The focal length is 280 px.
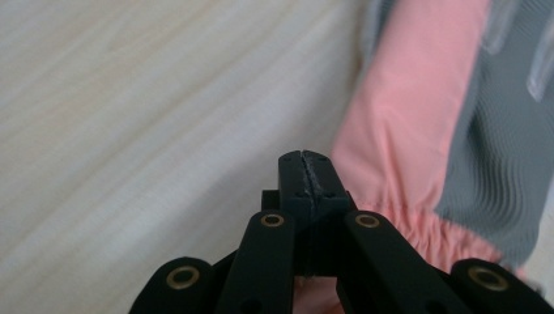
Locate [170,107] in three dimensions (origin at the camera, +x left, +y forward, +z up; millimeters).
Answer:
(55, 146, 25)

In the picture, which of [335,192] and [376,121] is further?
[376,121]

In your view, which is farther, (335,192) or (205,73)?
(205,73)

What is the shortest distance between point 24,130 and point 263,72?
4.90 inches

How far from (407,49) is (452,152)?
0.054 m

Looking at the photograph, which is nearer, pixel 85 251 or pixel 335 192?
pixel 335 192

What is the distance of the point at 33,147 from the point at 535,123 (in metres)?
0.248

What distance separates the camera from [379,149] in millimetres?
119

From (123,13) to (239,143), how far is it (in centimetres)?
10.3

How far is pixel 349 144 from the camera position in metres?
0.123

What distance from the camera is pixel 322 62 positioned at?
15.4 centimetres

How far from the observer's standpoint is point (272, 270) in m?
0.056

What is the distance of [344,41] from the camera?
0.158 m

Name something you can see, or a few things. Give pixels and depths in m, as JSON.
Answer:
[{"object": "glove", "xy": [404, 118], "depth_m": 0.127}]

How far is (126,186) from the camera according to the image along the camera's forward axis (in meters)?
0.135

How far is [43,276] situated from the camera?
0.125 metres

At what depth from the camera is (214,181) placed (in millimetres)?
137

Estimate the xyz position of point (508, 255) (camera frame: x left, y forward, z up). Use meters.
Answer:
(-0.094, 0.114, -0.040)
